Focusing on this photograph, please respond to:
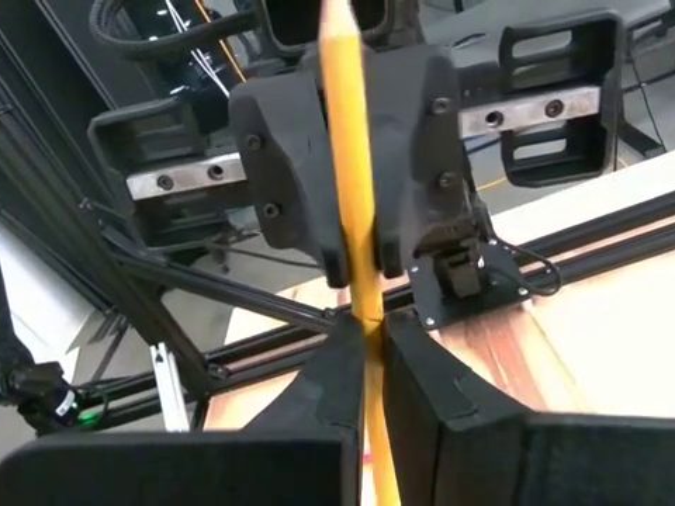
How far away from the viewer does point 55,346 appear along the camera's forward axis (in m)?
2.84

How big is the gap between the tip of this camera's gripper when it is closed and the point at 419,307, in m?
0.45

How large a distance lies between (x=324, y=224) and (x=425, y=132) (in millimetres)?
65

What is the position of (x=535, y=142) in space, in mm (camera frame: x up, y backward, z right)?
(43, -179, 77)

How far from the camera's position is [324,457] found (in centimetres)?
3.4

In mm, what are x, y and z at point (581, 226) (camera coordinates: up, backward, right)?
(31, -556, 295)

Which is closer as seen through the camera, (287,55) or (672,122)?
(287,55)

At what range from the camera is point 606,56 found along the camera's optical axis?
15.6 centimetres

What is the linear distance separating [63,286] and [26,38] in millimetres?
1568

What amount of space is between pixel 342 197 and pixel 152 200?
11.6 centimetres

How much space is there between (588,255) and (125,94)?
2624 mm

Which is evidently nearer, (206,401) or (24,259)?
(206,401)

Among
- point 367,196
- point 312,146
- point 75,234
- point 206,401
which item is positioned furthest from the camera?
point 206,401

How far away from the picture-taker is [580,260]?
0.52m

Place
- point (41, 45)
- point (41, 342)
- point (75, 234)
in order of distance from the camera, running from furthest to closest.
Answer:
1. point (41, 342)
2. point (41, 45)
3. point (75, 234)

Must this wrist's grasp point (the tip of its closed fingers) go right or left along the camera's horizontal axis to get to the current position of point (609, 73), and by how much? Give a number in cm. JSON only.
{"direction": "right", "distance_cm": 8.5}

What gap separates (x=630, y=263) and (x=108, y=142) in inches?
20.72

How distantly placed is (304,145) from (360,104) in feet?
0.14

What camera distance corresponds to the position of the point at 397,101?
13.5 cm

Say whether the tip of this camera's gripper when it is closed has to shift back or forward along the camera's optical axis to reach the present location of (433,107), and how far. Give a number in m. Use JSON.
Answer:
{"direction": "forward", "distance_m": 0.035}

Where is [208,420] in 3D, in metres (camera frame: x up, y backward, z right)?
(-0.210, -0.563, -0.161)

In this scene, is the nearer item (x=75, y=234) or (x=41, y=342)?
(x=75, y=234)

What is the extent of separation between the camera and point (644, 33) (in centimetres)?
298.8

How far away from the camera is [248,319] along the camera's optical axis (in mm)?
692

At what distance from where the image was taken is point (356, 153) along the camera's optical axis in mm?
91

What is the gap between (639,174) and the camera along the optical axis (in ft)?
2.01

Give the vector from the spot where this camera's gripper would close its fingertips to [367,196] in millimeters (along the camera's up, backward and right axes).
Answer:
(30, 14, -1)
